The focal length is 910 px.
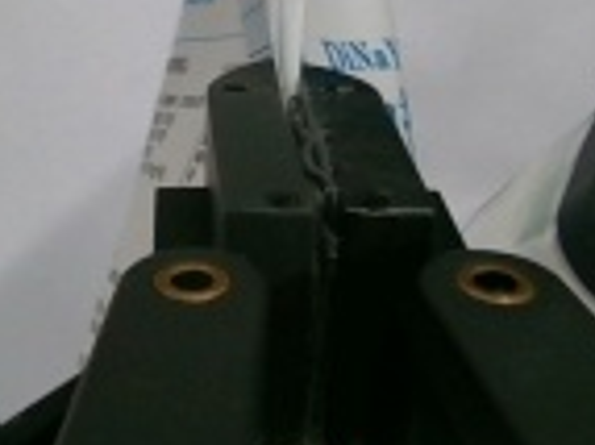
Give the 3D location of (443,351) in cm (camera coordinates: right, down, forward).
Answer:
(1.1, 1.0, 7.3)

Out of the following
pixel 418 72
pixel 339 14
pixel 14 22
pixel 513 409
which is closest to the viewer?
pixel 513 409

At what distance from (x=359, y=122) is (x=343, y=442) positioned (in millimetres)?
36

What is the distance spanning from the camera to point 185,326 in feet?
0.230

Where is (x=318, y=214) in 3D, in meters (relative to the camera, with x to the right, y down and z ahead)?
(0.002, -0.001, 0.090)

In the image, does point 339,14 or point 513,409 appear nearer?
point 513,409

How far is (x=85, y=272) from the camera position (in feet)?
0.769

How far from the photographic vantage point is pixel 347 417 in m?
0.091

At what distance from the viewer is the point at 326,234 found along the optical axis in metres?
0.088

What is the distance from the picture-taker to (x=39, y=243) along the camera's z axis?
23.3cm

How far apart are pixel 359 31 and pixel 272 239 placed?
5.8 centimetres

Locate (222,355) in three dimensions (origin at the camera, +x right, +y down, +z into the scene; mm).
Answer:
(-6, 10, 67)

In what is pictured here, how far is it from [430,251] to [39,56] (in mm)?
201

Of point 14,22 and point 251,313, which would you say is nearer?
point 251,313

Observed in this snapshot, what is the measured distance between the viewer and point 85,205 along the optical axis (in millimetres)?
243

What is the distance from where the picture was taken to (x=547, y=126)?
32.9cm

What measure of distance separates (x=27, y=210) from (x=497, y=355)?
0.188 m

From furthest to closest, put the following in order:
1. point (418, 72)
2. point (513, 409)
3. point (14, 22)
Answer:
point (418, 72)
point (14, 22)
point (513, 409)

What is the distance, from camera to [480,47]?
1.103ft

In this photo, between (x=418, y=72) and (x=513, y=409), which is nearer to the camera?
(x=513, y=409)

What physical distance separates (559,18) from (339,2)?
25.6cm

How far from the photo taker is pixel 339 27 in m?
0.131
